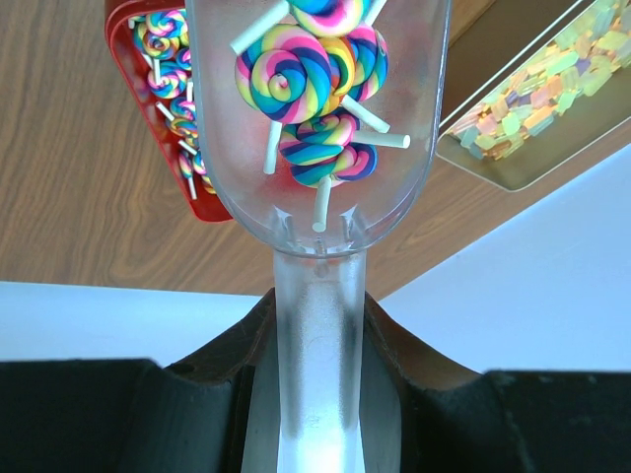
- farther one between point (17, 32) and point (458, 137): point (458, 137)
- range to point (284, 403): 116 mm
- point (36, 275) range from camera: 424 mm
- depth order point (392, 369) vs point (328, 165) - farther: point (328, 165)
- sensor-to-point (485, 196) distance: 556 mm
- direct distance point (17, 32)–point (328, 165): 240 mm
